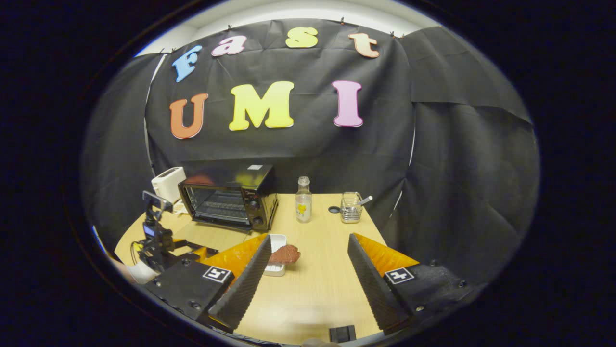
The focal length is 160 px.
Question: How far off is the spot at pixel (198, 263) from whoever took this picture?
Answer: 6.4 cm

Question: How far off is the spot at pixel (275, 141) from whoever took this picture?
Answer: 78.3 cm

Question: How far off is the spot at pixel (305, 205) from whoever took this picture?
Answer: 52.5 cm

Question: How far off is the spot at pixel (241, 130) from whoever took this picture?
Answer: 74.9 cm

